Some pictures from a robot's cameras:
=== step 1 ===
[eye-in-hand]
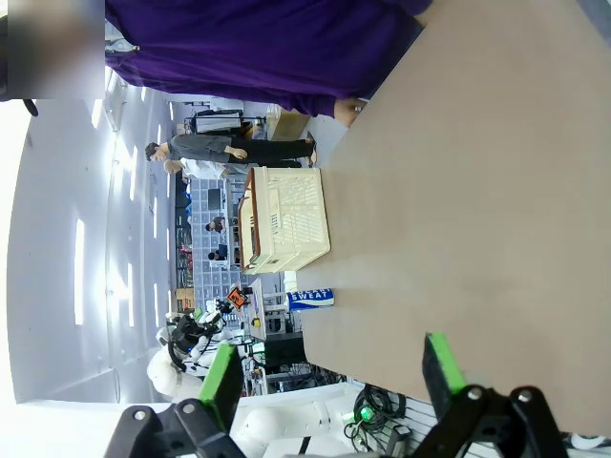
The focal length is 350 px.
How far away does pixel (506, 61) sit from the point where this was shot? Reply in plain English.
Estimated at 12.1 inches.
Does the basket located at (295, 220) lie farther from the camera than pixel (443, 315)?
yes
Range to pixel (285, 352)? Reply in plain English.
It's 103.3 inches away.
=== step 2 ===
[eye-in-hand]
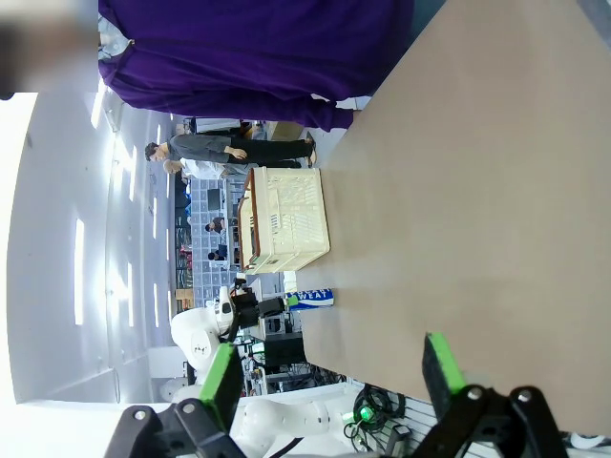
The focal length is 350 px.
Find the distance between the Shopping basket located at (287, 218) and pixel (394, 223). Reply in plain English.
That's roughly 13.7 inches.
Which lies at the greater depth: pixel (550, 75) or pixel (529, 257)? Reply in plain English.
Pixel (529, 257) is the more distant one.
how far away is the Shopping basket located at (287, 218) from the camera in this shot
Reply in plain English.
Its depth is about 34.8 inches.
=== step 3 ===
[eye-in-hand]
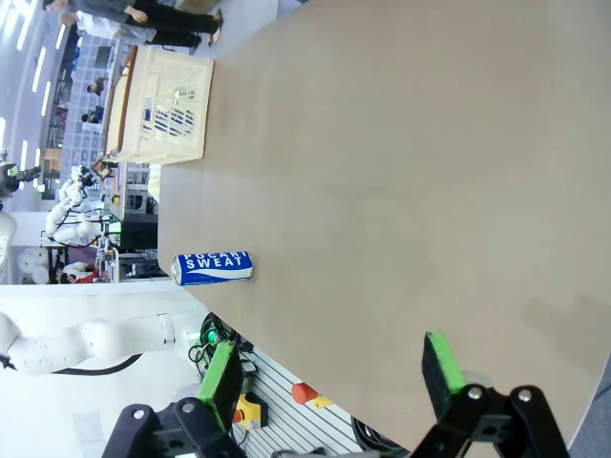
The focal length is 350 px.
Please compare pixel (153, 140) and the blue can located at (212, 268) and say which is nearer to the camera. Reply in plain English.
The blue can located at (212, 268) is closest.
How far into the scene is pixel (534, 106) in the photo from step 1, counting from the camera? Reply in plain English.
That's 11.1 inches.
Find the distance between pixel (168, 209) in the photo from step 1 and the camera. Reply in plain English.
182.9 inches from the camera.
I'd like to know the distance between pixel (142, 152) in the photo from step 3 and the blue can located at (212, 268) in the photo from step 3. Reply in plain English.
Straight line: 13.7 inches.
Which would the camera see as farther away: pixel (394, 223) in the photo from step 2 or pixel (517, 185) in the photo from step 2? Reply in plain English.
Pixel (394, 223) in the photo from step 2, I'd say.
